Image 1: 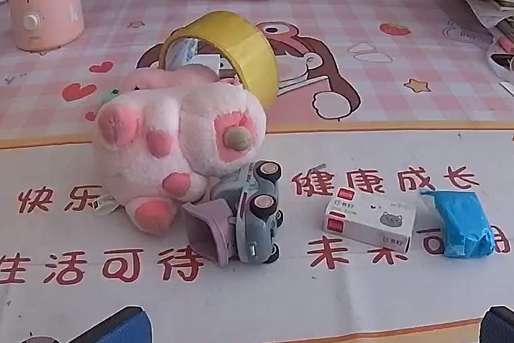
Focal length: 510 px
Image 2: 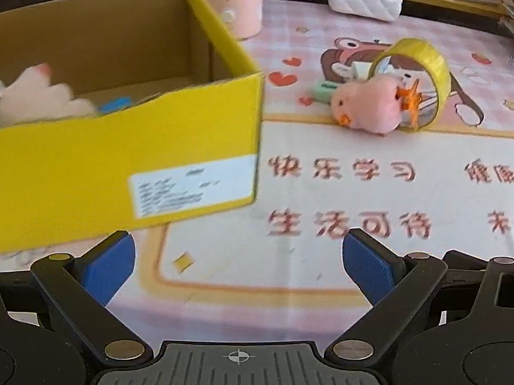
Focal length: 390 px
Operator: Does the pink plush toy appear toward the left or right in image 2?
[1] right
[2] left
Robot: 2
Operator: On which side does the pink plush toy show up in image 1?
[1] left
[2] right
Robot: 1
